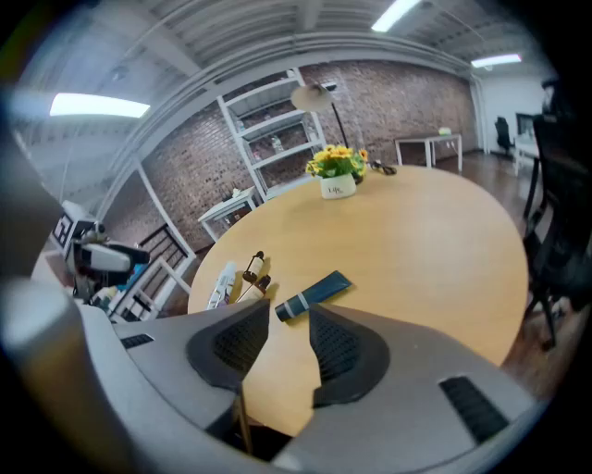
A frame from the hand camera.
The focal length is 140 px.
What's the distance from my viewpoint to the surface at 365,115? around 184 centimeters
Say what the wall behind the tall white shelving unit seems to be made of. Brick
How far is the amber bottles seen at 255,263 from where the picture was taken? around 29 centimeters
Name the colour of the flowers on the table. Yellow
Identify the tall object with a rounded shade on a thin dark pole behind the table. It is a lamp.
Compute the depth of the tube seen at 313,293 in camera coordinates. around 19 centimeters
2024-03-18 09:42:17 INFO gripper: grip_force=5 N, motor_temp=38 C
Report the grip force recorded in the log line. The recorded grip force is 5 N.
